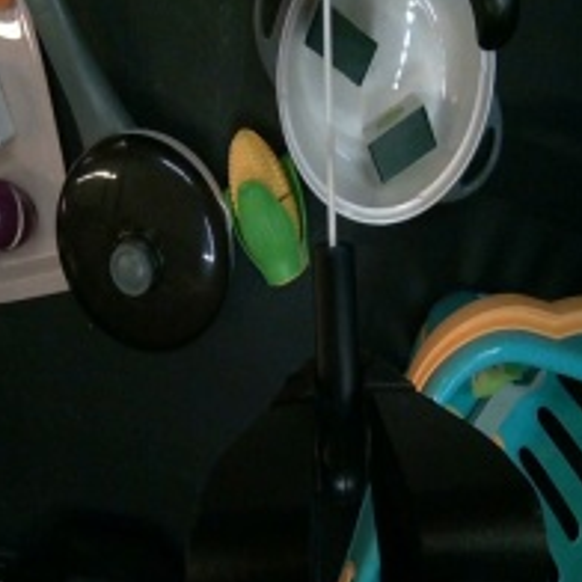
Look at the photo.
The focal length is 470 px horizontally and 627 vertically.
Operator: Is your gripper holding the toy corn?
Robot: No, it isn't.
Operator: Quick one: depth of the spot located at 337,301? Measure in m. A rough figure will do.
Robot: Approximately 0.11 metres.
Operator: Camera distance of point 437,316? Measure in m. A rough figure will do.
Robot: Approximately 0.33 metres.
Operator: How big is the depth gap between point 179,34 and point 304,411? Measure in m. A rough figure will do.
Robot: Approximately 0.20 metres.
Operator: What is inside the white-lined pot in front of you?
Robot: Two dark-faced, block-like objects.
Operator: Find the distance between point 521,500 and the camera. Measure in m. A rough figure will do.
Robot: Approximately 0.07 metres.
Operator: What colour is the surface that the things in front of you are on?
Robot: Black or very dark.
